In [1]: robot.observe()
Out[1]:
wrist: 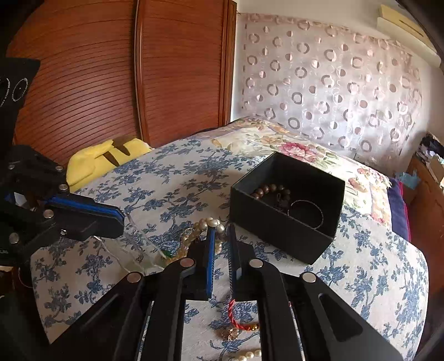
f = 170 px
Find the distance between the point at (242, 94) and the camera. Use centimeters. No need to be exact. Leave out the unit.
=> 205
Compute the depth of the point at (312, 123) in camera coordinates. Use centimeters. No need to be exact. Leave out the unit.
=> 169
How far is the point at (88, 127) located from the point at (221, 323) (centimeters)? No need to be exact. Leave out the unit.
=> 89
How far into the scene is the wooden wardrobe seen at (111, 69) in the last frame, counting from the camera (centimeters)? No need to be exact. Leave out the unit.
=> 54
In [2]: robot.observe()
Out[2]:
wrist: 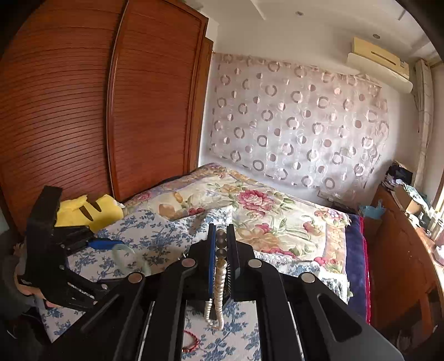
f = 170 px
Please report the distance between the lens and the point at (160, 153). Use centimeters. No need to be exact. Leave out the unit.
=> 118
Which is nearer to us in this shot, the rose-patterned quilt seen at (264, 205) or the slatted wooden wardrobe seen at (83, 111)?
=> slatted wooden wardrobe
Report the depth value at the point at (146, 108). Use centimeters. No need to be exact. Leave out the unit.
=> 92
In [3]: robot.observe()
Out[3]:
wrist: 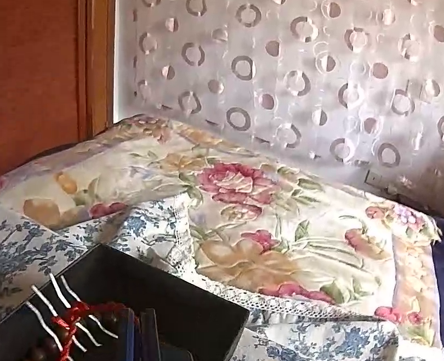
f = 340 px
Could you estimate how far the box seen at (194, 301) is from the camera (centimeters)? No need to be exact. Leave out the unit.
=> 22
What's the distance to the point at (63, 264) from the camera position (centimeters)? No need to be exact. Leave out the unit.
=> 29
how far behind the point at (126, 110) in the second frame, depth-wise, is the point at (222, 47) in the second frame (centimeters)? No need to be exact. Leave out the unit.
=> 97
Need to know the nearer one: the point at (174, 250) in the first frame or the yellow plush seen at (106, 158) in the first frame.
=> point at (174, 250) in the first frame
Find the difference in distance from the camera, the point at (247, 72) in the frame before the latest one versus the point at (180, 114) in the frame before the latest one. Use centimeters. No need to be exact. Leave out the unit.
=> 57
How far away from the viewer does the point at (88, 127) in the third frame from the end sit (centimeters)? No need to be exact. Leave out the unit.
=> 59
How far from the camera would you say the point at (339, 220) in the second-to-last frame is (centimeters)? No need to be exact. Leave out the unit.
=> 107
